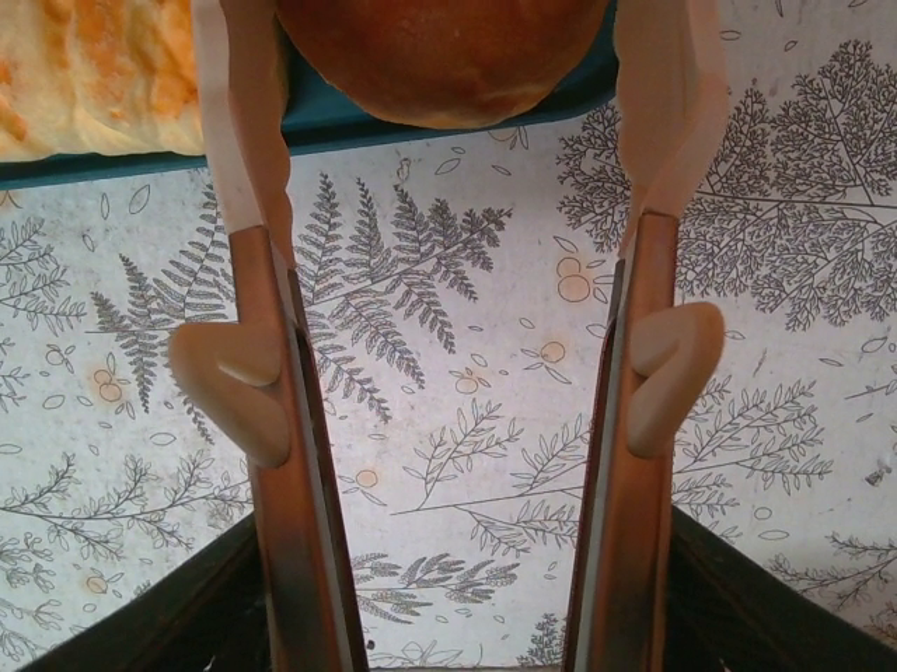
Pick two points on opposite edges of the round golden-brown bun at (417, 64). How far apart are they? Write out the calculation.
True size ≈ 7.0 cm
Edge pixels: (311, 64), (576, 64)
Size in the image = 576 − 311 = 265 px
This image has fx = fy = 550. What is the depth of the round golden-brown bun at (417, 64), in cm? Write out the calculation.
Depth = focal length × true size / size in the image = 550 × 7.0 / 265 = 14.5 cm
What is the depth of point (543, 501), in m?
0.214
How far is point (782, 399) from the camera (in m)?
0.198
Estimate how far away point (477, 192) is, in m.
0.183
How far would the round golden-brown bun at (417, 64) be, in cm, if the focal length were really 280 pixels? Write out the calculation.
Depth = focal length × true size / size in the image = 280 × 7.0 / 265 = 7.4 cm
